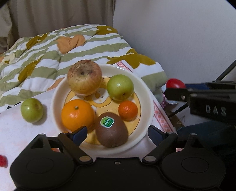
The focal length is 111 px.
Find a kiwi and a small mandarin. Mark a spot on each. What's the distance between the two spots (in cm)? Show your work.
Kiwi: at (111, 132), depth ≈ 16.0 cm
Small mandarin: at (127, 110), depth ≈ 19.6 cm
Gap across the image ≈ 4.1 cm
Depth gap = 19.6 - 16.0 = 3.6 cm
Straight-line distance = sqrt(gap across the image^2 + depth gap^2) = sqrt(4.1^2 + 3.6^2) = 5.5 cm
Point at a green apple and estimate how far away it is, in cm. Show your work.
Location: (120, 86)
Edge pixels: (107, 91), (132, 83)
Apparent span = sqrt((132 - 107)^2 + (91 - 83)^2) = 26 px
True span ≈ 5.3 cm
Distance = focal length * true span / apparent span = 111 * 5.3 / 26 = 22.6 cm
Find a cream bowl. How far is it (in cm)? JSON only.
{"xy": [147, 94], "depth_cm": 22.5}
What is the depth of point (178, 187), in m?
0.04
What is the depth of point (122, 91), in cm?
20.8
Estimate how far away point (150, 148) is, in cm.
19.6
